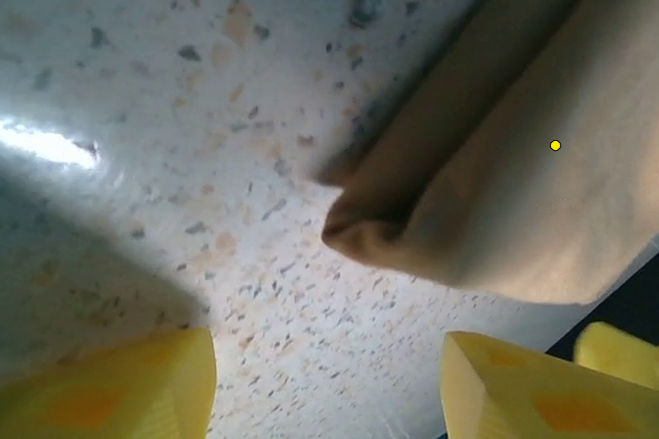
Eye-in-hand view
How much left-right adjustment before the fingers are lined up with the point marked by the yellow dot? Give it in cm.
3.5 cm right
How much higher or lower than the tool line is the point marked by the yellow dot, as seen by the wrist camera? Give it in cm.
4.1 cm up
